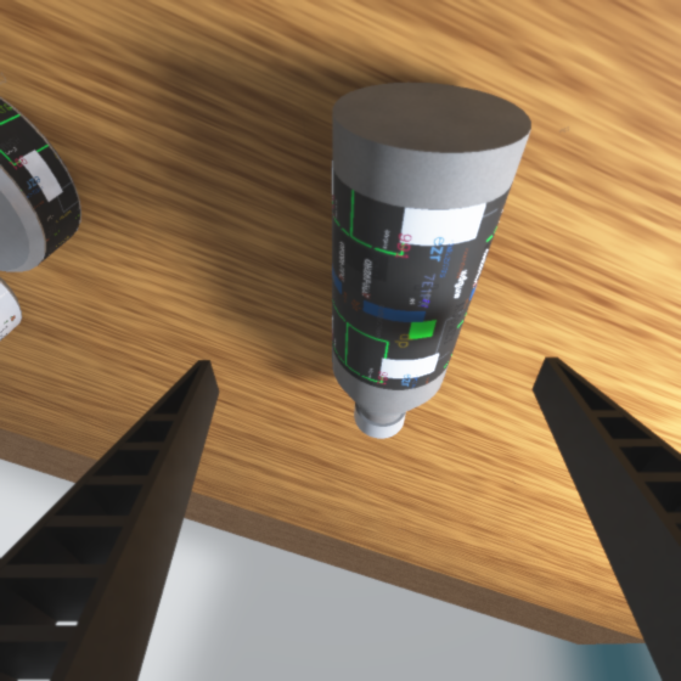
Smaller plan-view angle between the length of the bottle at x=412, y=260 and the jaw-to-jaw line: 88°
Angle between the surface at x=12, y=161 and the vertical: 0°
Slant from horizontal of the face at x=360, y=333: 25°
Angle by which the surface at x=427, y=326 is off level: 24°
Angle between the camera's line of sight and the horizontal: 41°
